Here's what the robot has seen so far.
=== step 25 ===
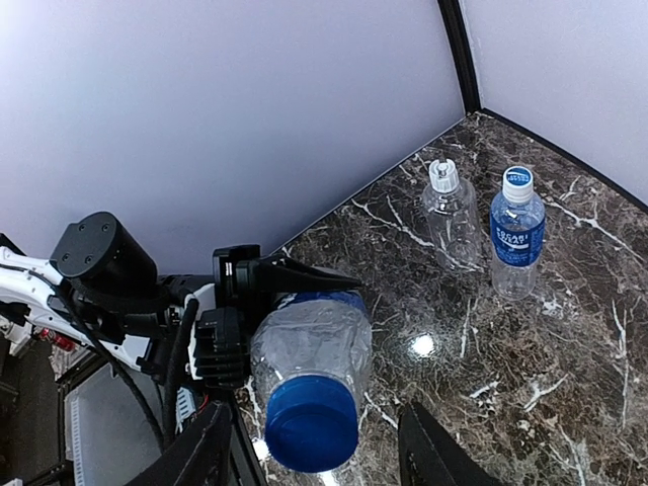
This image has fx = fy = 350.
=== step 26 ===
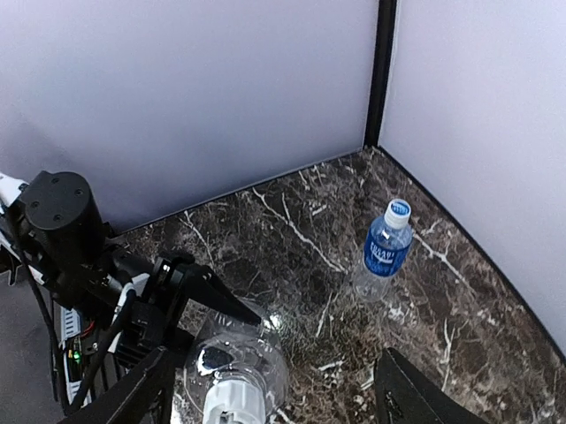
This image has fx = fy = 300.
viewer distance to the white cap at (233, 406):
126mm
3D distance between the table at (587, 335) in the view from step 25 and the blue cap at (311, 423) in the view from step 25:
433mm
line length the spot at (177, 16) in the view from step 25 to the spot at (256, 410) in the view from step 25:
594mm
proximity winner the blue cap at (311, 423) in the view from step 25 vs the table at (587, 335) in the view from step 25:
the blue cap
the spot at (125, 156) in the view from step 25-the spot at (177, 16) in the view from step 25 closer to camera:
the spot at (177, 16) in the view from step 25
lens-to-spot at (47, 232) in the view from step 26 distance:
176mm
